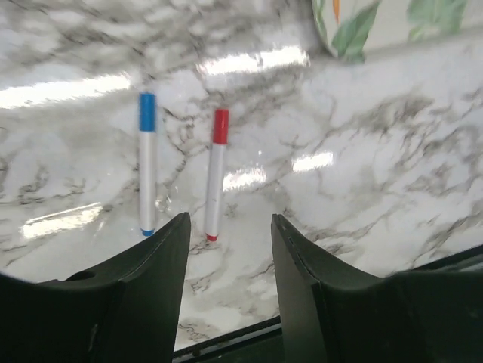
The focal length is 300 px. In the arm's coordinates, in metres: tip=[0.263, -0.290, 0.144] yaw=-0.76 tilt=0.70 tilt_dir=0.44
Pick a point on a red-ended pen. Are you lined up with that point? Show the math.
Red-ended pen: at (222, 115)
Spot straight below the gripper: (195, 174)
Offset right in the picture ≈ 0.025 m
Offset up in the picture ≈ 0.052 m
Picture right, in the arm's axes = (cos(yaw), sin(yaw)) = (cos(-0.76), sin(-0.76)) = (0.725, -0.689)
Picture up, in the arm's axes = (-sin(yaw), cos(yaw)) = (0.689, 0.725)
Move = offset right × picture right + offset up × picture up = 0.025 × (0.725, -0.689) + 0.052 × (0.689, 0.725) = (0.054, 0.020) m
Goal = tip + move = (0.263, -0.290) + (0.054, 0.020) = (0.317, -0.270) m
Length of the move = √(0.054² + 0.020²) = 0.058 m
Lined up (within 0.02 m)? 0.058 ≥ 0.02, so no
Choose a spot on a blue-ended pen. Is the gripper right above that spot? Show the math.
Blue-ended pen: at (146, 98)
Spot straight below the gripper: (195, 174)
Offset right in the picture ≈ -0.037 m
Offset up in the picture ≈ 0.065 m
Picture right, in the arm's axes = (cos(yaw), sin(yaw)) = (cos(-0.76), sin(-0.76)) = (0.725, -0.689)
Picture up, in the arm's axes = (-sin(yaw), cos(yaw)) = (0.689, 0.725)
Move = offset right × picture right + offset up × picture up = -0.037 × (0.725, -0.689) + 0.065 × (0.689, 0.725) = (0.018, 0.073) m
Goal = tip + move = (0.263, -0.290) + (0.018, 0.073) = (0.281, -0.217) m
Length of the move = √(0.018² + 0.073²) = 0.075 m
Lined up (within 0.02 m)? 0.075 ≥ 0.02, so no
